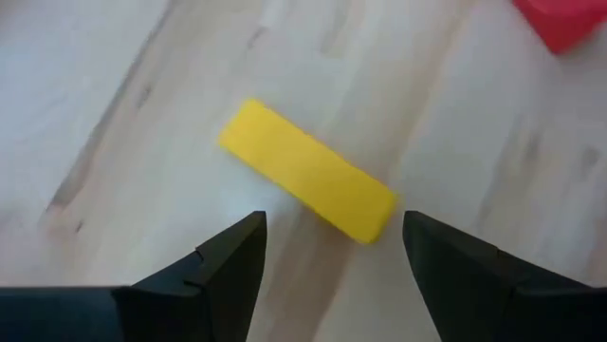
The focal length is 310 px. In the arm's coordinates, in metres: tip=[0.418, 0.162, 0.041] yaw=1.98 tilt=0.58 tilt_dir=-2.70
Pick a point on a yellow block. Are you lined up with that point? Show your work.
Yellow block: at (308, 182)
Where the gripper would land: (332, 229)
Error right in the picture ≈ -0.010 m
Error up in the picture ≈ 0.018 m
Picture right, in the arm's axes = (cos(yaw), sin(yaw)) = (cos(1.98), sin(1.98)) = (-0.398, 0.917)
Picture up, in the arm's axes = (-sin(yaw), cos(yaw)) = (-0.917, -0.398)
Move = error right * picture right + error up * picture up = -0.010 * (-0.398, 0.917) + 0.018 * (-0.917, -0.398) = (-0.013, -0.016) m
Target = tip + move = (0.418, 0.162) + (-0.013, -0.016) = (0.405, 0.146) m
Length of the move = sqrt((-0.013)^2 + (-0.016)^2) = 0.021 m
Lined up (within 0.02 m)? 0.021 >= 0.02, so no
